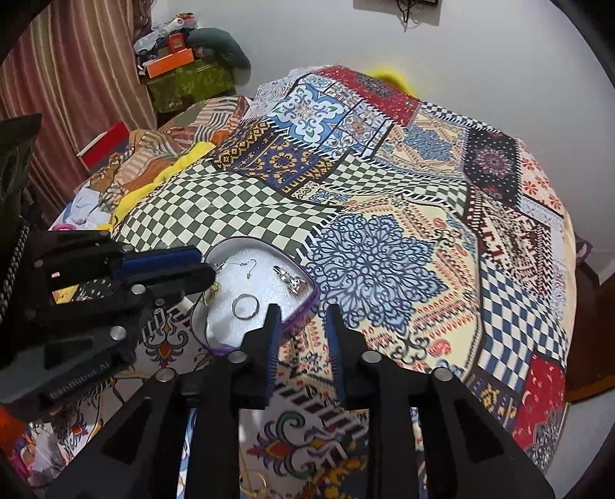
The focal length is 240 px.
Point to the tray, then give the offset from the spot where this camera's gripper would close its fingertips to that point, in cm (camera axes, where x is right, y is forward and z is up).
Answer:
[311, 286], offset (0.8, 4.2, 1.3)

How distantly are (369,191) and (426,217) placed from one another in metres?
0.091

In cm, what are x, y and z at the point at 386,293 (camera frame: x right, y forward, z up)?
(7.1, 18.5, -3.3)

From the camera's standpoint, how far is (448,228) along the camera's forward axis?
213 millimetres

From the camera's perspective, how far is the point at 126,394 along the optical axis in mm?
142

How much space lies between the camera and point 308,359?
163 millimetres

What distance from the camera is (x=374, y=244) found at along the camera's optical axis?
21.9 centimetres

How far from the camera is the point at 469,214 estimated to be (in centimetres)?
24.7

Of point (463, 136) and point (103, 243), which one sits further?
point (463, 136)

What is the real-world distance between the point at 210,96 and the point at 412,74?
120.1 cm

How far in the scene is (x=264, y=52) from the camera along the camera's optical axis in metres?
1.059

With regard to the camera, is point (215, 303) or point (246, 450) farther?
point (215, 303)

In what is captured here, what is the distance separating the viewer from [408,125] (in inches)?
17.04

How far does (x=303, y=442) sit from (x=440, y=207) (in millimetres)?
264

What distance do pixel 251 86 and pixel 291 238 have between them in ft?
5.295

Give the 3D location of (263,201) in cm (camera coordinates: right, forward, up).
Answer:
(-4.5, 29.1, 6.6)

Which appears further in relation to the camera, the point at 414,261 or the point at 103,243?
the point at 414,261

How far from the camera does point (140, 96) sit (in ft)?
3.576
